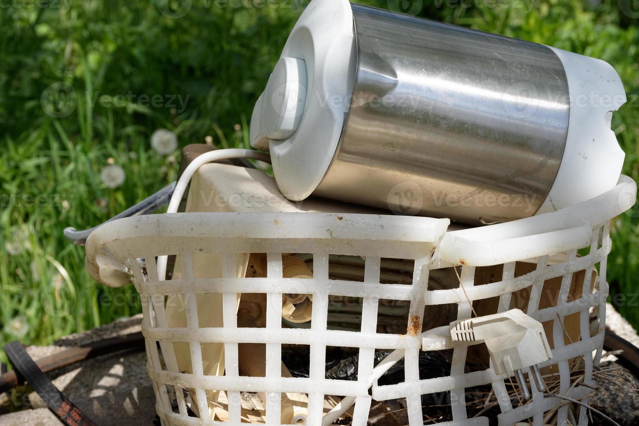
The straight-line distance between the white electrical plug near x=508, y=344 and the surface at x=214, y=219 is 0.22 m.
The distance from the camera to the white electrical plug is 0.64 m.
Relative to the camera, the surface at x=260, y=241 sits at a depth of 0.64 m.
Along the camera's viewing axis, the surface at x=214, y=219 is 0.63 m out.
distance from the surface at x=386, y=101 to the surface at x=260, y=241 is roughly 0.15 m
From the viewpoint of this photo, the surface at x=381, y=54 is 0.72 m away.
